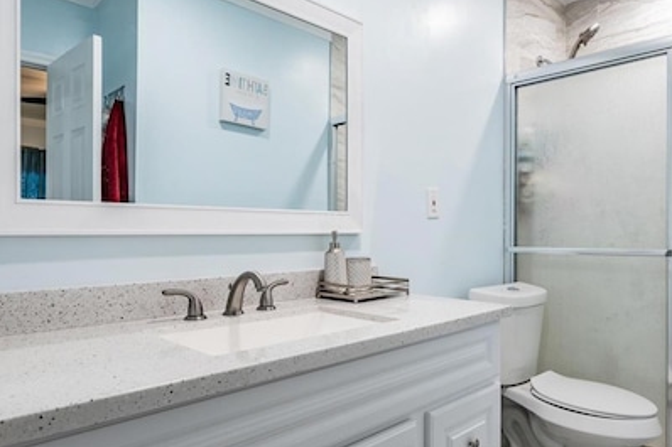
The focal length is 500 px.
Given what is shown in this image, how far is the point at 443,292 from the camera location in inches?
80.6

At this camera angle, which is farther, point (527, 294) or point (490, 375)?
point (527, 294)

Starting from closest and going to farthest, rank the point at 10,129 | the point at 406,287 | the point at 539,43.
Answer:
the point at 10,129, the point at 406,287, the point at 539,43

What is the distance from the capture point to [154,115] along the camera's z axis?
4.46ft

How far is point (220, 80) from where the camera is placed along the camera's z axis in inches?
58.0

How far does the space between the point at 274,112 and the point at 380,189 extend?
48 centimetres

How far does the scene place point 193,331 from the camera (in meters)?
1.20

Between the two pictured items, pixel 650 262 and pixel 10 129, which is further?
pixel 650 262

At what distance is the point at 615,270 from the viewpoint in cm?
204

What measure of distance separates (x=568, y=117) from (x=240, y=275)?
169 centimetres

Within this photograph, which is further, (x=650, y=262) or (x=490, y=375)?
(x=650, y=262)

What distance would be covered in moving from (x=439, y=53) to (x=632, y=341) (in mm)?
1463

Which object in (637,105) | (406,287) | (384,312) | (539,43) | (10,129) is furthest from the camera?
(539,43)

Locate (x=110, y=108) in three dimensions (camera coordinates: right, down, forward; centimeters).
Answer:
(-53, -27, 127)

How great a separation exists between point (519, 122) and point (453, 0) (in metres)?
0.65

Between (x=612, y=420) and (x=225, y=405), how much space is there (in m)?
1.49

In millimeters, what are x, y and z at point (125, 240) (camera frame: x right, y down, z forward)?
(-495, 43, 1264)

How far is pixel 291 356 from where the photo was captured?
34.2 inches

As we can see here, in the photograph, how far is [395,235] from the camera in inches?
73.8

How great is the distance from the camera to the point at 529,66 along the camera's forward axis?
102 inches

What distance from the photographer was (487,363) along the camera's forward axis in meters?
1.34

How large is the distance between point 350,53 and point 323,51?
11 centimetres

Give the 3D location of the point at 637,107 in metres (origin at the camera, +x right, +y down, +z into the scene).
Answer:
(1.26, -0.49, 1.99)
